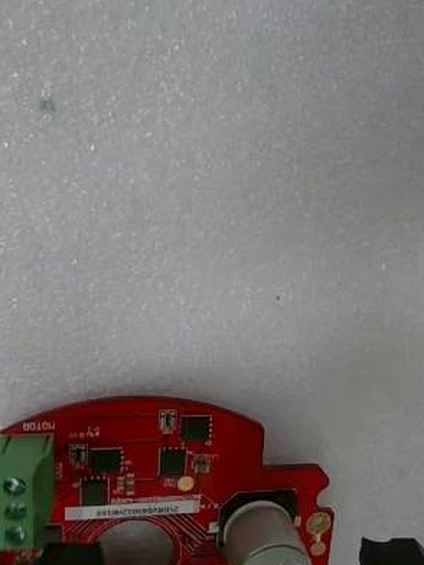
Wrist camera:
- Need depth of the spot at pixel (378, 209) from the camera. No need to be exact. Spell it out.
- eleven centimetres
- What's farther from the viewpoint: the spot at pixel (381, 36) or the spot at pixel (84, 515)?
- the spot at pixel (84, 515)
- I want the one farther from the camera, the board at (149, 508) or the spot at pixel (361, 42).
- the board at (149, 508)
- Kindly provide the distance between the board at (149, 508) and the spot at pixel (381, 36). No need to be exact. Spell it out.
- ten centimetres
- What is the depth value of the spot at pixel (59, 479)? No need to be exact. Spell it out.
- twelve centimetres
